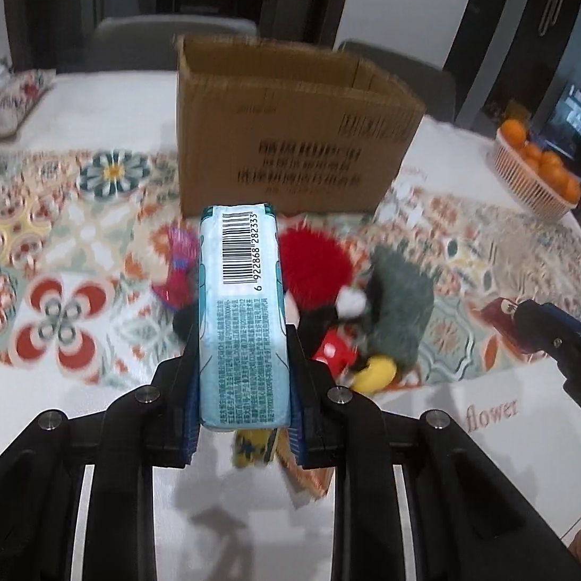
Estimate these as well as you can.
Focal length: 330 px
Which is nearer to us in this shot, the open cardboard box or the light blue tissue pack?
The light blue tissue pack.

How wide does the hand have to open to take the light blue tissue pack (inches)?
About 1.0in, judging by the image.

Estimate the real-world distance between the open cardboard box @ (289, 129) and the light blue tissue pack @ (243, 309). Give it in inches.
They're about 8.5in apart.

